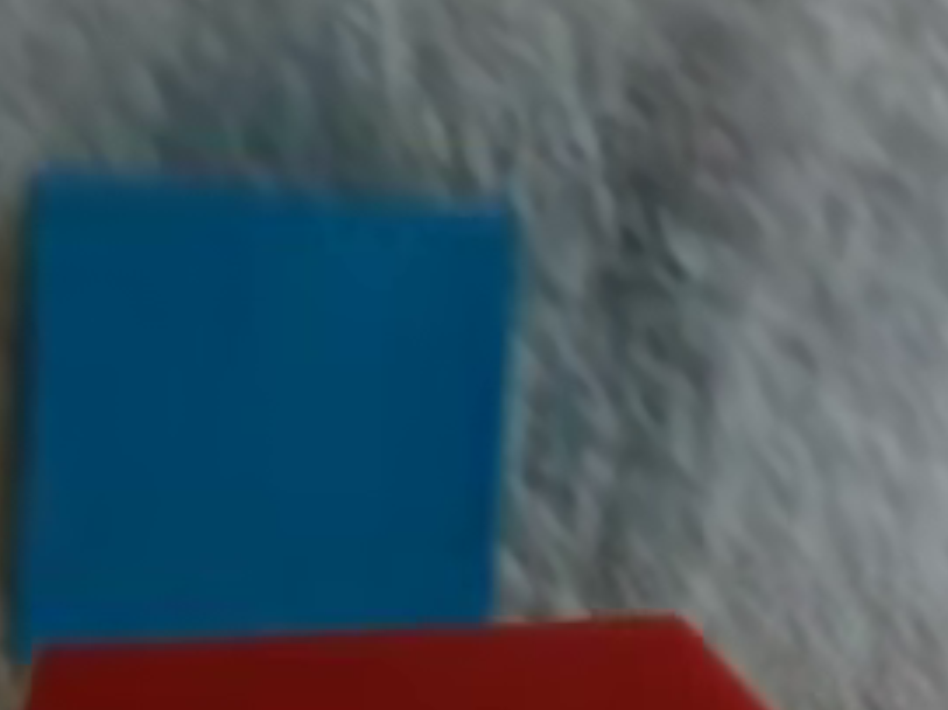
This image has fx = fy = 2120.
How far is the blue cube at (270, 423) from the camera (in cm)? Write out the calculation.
Physical span ≈ 3.9 cm
Edge pixels: (20, 412), (502, 435)
Span in the image = √((502 - 20)² + (435 - 412)²) = 483 px
Depth = focal length · physical span / span in the image = 2120 · 3.9 / 483 = 17.1 cm
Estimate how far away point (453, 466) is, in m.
0.173
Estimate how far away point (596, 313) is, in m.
0.215
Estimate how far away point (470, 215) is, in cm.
17.1
